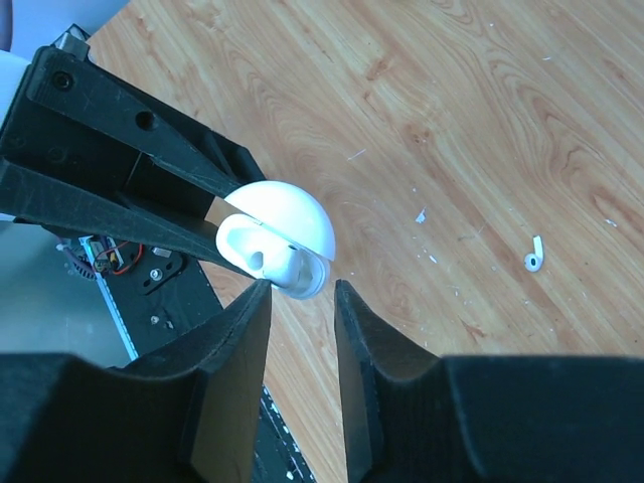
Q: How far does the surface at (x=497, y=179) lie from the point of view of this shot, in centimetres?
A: 36.5 cm
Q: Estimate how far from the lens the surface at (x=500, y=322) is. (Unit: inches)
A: 13.7 in
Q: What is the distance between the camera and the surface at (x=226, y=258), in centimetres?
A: 15.8 cm
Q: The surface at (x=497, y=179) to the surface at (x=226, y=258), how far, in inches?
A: 11.7 in
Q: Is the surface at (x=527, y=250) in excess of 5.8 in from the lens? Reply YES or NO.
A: YES
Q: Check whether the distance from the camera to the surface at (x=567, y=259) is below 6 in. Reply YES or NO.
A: NO
